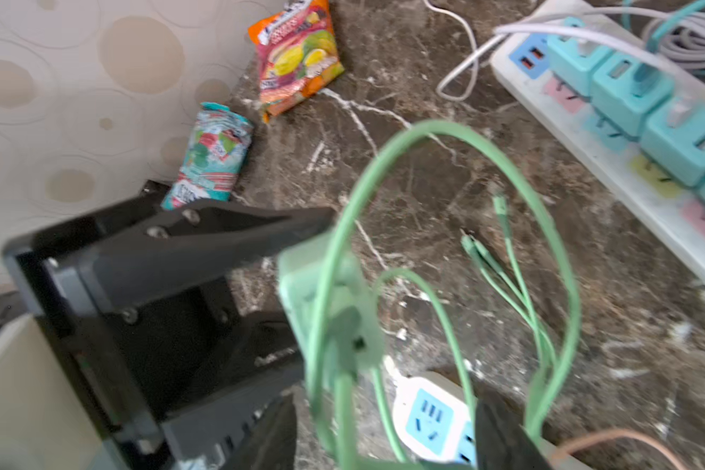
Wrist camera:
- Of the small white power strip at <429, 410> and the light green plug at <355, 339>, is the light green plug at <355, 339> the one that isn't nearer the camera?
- no
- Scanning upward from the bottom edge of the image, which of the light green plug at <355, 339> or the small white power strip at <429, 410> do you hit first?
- the small white power strip
